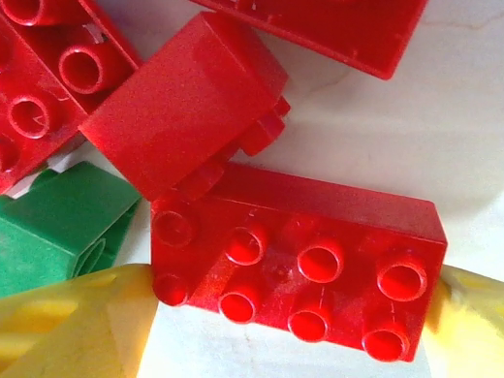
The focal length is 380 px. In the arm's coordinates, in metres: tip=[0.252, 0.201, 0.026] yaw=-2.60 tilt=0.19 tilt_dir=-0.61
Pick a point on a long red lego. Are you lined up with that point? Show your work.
Long red lego: pixel (50, 57)
Going straight down, the gripper lands at: (285, 281)
Error right in the image ≈ -0.047 m
Error up in the image ≈ 0.055 m
Image right, in the arm's axes = (cos(yaw), sin(yaw)) = (cos(-2.60), sin(-2.60)) = (-0.857, -0.516)
Image up, in the arm's axes = (-sin(yaw), cos(yaw)) = (0.516, -0.857)
Move = error right * image right + error up * image up = -0.047 * (-0.857, -0.516) + 0.055 * (0.516, -0.857) = (0.069, -0.023) m
Target = tip + move = (0.252, 0.201) + (0.069, -0.023) = (0.321, 0.178) m
Length of the move = sqrt(0.069^2 + (-0.023)^2) = 0.073 m
Lined up (within 0.02 m)? 0.073 >= 0.02, so no
